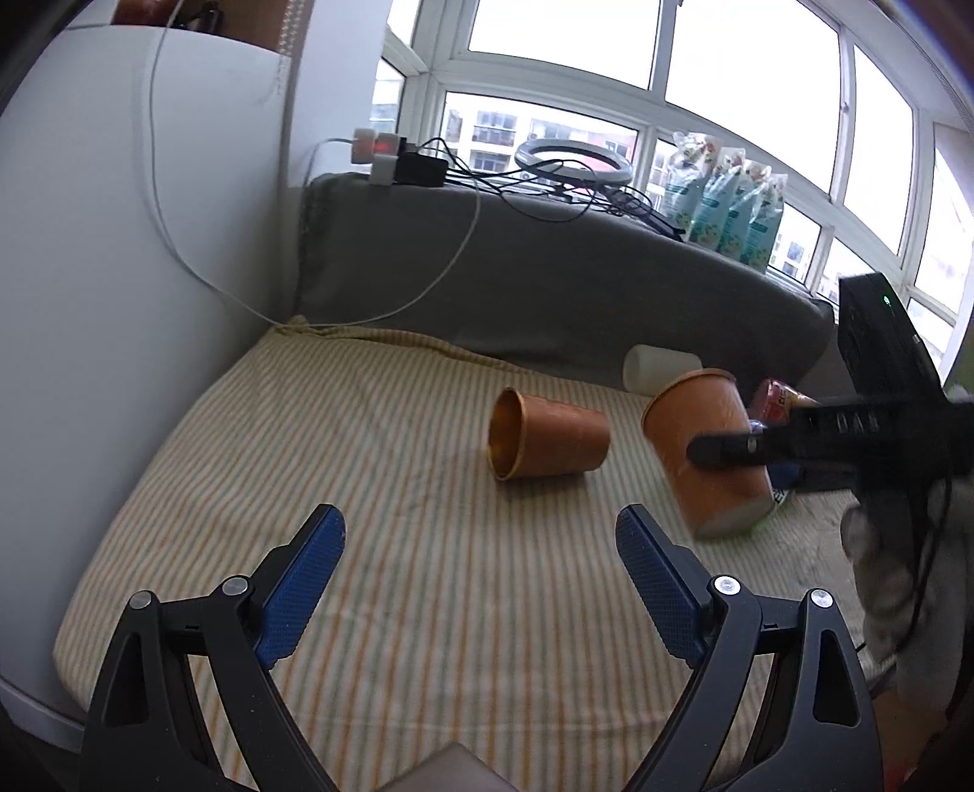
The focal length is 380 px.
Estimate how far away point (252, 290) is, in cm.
41.8
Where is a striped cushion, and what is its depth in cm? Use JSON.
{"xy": [481, 614], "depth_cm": 20.3}
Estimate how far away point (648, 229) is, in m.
0.425
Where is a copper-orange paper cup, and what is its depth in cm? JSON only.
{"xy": [536, 435], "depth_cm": 26.5}
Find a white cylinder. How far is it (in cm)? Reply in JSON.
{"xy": [651, 370], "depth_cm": 44.9}
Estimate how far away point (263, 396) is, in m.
0.332
